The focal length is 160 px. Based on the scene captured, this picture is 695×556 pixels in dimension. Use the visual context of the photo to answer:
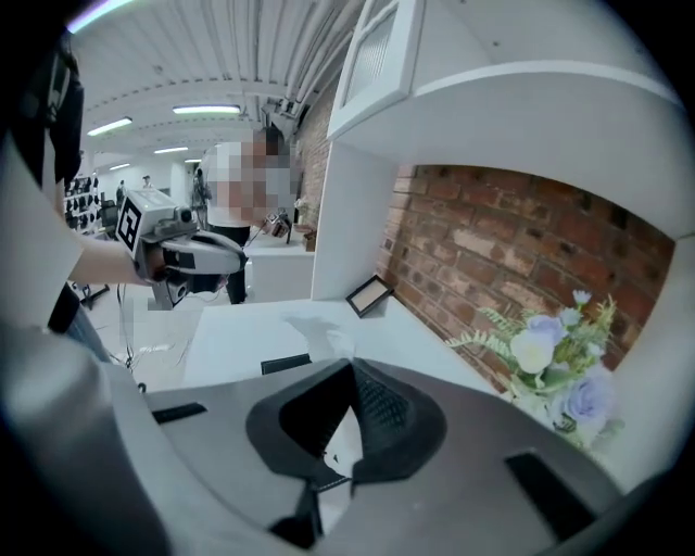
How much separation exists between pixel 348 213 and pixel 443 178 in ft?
1.01

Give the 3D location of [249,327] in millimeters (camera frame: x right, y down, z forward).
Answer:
(-279, 133, 401)

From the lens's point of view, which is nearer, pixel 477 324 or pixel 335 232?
pixel 477 324

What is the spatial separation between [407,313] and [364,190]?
39.6 centimetres

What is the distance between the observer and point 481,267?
0.34 meters

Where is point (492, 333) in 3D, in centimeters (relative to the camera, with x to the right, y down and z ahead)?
(34.3, 13.2, 31.3)

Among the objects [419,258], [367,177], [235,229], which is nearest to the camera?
[367,177]

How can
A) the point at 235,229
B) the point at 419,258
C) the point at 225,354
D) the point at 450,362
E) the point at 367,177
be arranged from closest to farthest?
the point at 225,354 < the point at 450,362 < the point at 367,177 < the point at 419,258 < the point at 235,229

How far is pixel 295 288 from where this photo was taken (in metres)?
1.09

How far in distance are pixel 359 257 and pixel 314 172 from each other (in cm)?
149.8

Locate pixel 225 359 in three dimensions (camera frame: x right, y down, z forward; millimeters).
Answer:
(-283, 183, 296)

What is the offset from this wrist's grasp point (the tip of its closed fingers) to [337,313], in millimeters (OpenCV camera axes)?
(-38, 61, 432)

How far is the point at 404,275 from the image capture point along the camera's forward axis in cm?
57.8

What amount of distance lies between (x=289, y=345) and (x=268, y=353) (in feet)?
0.18

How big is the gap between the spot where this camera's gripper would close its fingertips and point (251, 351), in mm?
348

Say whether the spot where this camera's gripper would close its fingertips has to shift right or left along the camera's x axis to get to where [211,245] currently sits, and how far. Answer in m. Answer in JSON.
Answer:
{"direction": "left", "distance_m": 0.159}

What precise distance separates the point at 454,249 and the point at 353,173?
1.165ft

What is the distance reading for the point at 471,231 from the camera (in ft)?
1.16

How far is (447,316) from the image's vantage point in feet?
1.40

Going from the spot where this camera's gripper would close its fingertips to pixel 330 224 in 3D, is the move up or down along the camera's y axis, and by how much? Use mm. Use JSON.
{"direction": "up", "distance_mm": 217}

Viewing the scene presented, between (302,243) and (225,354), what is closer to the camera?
(225,354)

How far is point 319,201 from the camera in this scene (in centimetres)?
139.2

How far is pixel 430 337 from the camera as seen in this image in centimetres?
39.9

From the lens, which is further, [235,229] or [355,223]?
[235,229]

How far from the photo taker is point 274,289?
1029 millimetres

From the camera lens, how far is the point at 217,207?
0.82 metres

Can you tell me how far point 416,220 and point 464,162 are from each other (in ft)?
0.81
